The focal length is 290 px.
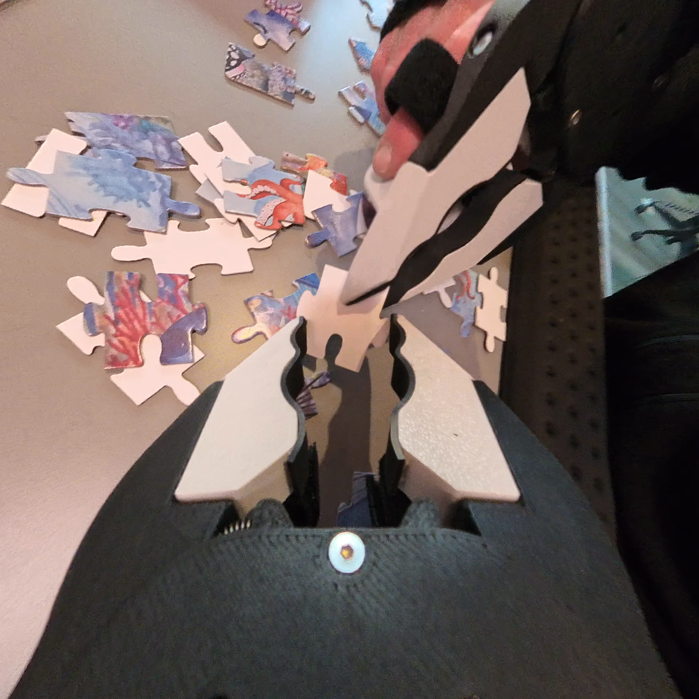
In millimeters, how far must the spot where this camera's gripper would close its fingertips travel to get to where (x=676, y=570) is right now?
252

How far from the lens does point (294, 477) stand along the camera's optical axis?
73mm

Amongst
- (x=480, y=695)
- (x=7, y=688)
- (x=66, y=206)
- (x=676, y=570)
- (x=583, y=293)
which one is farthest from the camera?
(x=583, y=293)

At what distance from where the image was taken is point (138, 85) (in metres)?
0.169

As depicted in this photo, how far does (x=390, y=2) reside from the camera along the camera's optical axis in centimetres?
29.7

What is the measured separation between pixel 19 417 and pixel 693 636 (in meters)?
0.368

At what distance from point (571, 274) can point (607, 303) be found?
65 mm

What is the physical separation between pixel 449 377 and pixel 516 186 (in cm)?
9.5

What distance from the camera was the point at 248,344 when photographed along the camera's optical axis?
0.155 meters

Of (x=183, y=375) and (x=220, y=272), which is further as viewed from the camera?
(x=220, y=272)

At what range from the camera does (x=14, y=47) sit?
148 mm

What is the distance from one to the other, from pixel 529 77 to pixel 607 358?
249mm

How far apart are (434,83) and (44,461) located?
204mm

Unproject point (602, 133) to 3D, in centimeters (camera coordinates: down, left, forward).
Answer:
(-9.1, -10.6, 12.3)

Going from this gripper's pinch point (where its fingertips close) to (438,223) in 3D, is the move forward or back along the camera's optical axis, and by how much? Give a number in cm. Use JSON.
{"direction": "back", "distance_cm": 3.0}

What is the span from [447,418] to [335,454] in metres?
0.093

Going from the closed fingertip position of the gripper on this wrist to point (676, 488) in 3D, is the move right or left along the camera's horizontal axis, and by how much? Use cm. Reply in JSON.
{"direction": "right", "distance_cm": 20.8}

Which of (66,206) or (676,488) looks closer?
(66,206)

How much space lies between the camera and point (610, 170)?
2.368 m

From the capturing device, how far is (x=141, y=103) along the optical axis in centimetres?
16.7

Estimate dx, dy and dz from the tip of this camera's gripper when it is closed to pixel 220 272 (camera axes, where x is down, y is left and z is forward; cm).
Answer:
(-2.6, 7.1, 0.8)

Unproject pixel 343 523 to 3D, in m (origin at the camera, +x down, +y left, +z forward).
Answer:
(0.088, 0.003, 0.149)

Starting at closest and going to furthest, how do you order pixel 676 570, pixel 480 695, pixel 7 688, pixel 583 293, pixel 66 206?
pixel 480 695, pixel 7 688, pixel 66 206, pixel 676 570, pixel 583 293

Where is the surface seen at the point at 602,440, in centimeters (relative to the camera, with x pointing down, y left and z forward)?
(6.7, -18.7, 21.7)

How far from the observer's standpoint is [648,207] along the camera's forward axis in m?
2.453

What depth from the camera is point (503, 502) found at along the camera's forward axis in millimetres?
61

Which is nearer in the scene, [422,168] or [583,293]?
[422,168]
